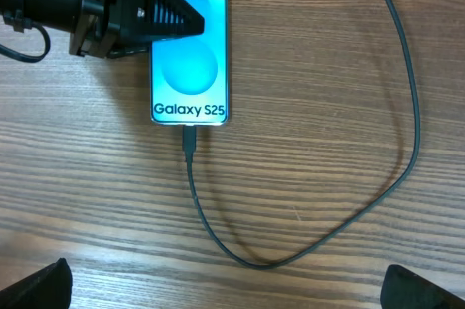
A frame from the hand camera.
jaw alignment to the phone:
Left: 3.4 centimetres, then up: 2.2 centimetres
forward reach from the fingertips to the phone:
21.2 centimetres
